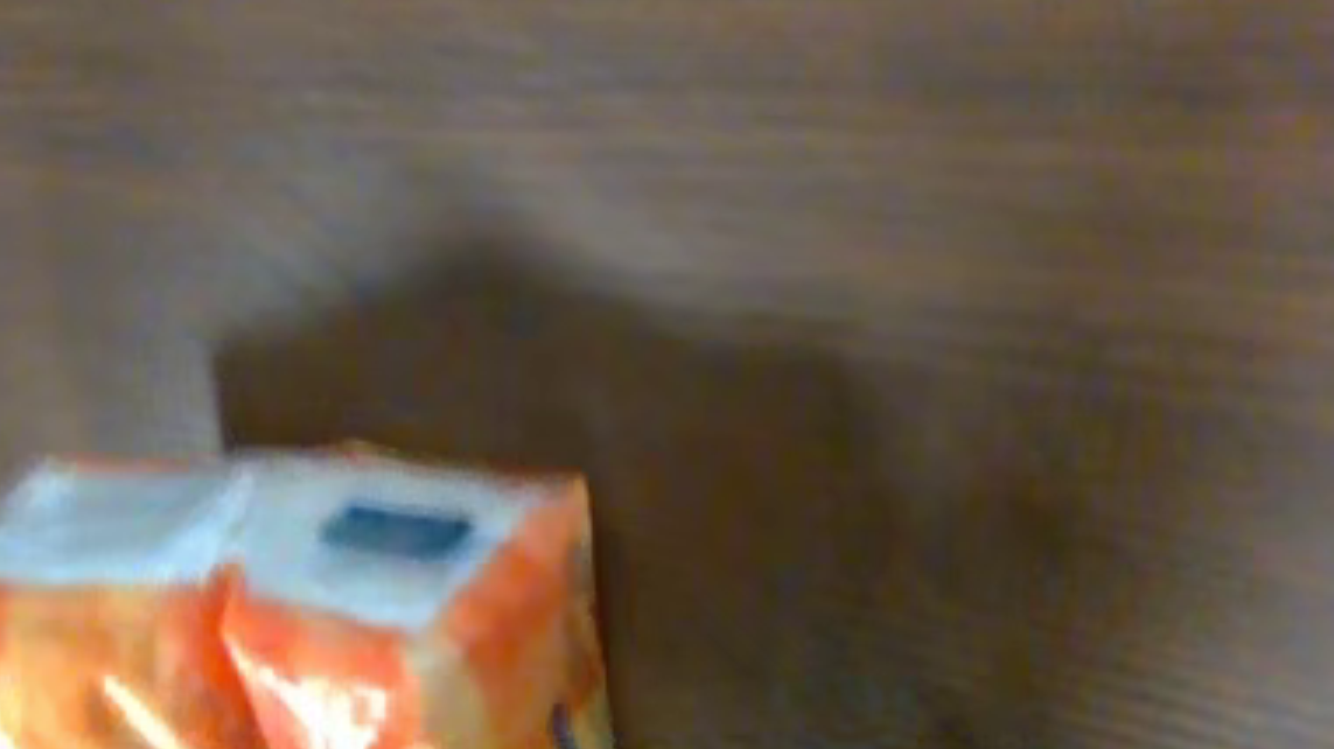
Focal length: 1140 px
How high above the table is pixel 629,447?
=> 0.0 centimetres
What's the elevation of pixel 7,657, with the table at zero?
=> 2.9 centimetres
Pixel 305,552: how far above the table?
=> 1.8 centimetres
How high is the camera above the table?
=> 7.2 centimetres
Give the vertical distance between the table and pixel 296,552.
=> 1.9 centimetres
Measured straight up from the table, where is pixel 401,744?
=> 2.4 centimetres
